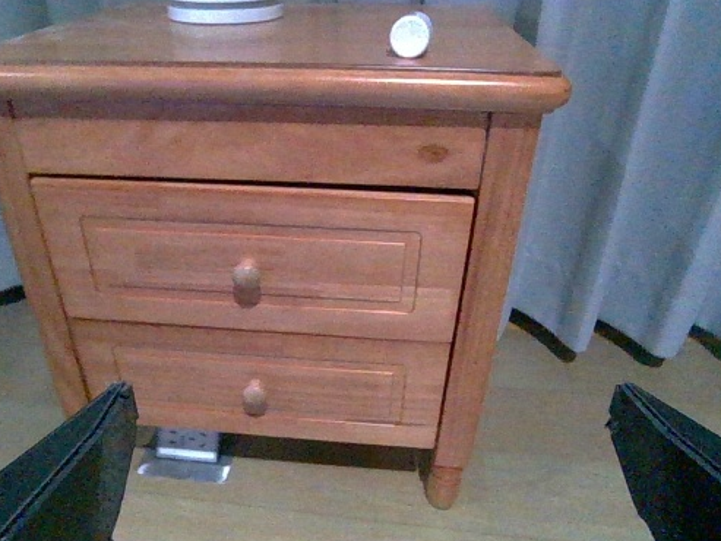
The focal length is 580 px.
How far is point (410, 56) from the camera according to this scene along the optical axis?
44.3cm

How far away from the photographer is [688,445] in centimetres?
8.5

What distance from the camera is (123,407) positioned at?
0.302 feet

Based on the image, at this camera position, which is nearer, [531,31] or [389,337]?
[389,337]

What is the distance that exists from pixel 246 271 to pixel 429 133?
7.58 inches

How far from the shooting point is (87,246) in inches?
19.96

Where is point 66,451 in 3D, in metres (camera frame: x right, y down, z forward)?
(-0.040, 0.025, 0.077)

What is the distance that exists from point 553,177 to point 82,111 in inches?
24.37

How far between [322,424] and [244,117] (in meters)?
0.329

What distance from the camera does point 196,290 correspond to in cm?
52.3

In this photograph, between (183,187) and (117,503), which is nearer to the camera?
(117,503)

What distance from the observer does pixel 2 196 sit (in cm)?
48.8

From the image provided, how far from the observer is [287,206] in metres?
0.478

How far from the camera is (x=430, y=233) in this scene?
48.5 cm

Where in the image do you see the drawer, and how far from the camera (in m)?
(250,260), 0.504 m

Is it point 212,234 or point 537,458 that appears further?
point 537,458

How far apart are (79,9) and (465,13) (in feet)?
1.711

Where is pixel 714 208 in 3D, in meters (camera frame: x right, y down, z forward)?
(0.460, -0.081, 0.785)
